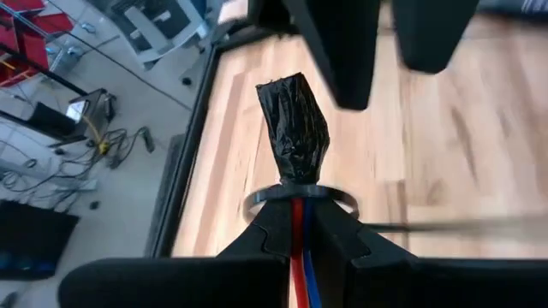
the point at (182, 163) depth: 504 millimeters
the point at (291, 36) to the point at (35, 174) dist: 2620 millimeters
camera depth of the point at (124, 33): 1563 millimeters
